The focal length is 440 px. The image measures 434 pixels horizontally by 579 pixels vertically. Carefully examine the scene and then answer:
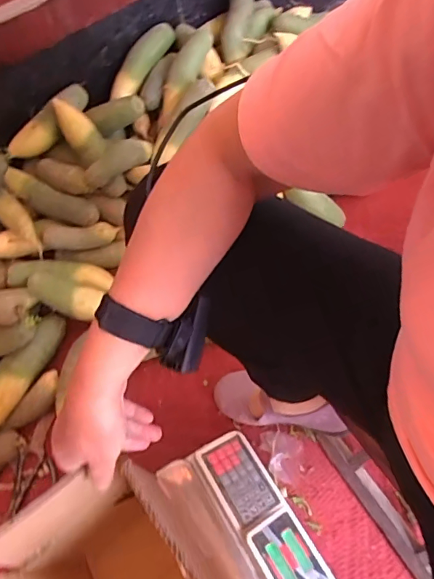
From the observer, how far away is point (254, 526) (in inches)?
25.50

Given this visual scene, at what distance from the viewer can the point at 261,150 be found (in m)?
0.29

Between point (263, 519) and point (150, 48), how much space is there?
91.7 centimetres

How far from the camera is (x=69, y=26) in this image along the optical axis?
2.637 feet

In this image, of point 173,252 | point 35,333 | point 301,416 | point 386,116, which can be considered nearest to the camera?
point 386,116

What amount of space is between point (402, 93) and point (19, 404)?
76.0cm

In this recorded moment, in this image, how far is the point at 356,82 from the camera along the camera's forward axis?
0.22 meters

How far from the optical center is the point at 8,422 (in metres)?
0.78

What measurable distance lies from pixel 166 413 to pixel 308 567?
31.6cm

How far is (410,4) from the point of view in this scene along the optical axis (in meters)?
0.18

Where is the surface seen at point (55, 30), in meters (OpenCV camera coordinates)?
(-0.301, -0.486, 0.797)

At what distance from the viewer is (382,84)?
0.21 meters

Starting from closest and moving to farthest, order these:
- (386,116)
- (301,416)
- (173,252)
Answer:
1. (386,116)
2. (173,252)
3. (301,416)

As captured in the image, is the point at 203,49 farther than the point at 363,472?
Yes

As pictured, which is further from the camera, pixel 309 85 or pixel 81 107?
pixel 81 107

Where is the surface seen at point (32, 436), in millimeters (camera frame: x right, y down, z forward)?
(-314, 247, 792)

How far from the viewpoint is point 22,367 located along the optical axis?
31.18 inches

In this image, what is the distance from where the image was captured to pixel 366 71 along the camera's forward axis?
0.688ft

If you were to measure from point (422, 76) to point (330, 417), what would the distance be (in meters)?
0.55

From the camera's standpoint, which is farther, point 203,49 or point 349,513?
point 203,49

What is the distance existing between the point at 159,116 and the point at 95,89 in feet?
0.58

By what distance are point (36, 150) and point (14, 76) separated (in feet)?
0.48

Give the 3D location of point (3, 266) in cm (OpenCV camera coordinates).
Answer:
(-42.9, -5.0, 90.8)
